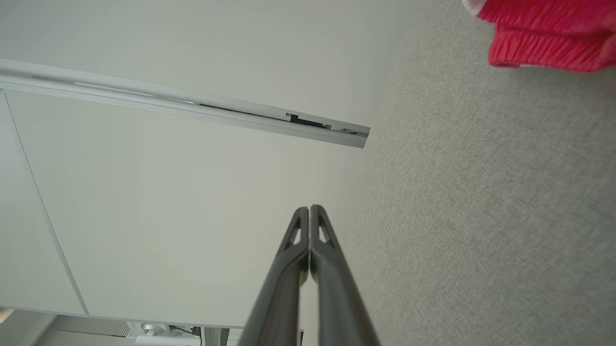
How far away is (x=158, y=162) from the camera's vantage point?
0.742 m

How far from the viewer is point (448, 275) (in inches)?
6.72

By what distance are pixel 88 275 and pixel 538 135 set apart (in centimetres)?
137.9

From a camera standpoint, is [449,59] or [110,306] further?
[110,306]

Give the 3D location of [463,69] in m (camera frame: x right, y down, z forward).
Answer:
(0.127, -0.100, 0.191)

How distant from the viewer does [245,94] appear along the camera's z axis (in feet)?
2.157

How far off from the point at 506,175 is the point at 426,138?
9.1cm

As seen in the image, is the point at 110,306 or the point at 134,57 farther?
the point at 110,306

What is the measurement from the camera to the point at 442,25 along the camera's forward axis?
232mm

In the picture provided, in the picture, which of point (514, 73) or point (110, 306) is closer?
point (514, 73)

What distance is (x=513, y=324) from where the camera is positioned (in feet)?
0.408

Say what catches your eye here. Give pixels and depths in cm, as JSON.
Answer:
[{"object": "metal rail", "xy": [192, 108], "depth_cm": 67.4}]

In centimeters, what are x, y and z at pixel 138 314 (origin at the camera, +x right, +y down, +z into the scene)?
(-76.7, 56.2, 105.6)

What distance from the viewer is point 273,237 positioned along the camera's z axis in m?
0.868

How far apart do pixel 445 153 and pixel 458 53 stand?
0.089m

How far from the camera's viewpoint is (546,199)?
119mm

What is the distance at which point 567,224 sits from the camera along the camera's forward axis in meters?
0.109

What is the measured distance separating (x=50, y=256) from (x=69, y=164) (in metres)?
0.475
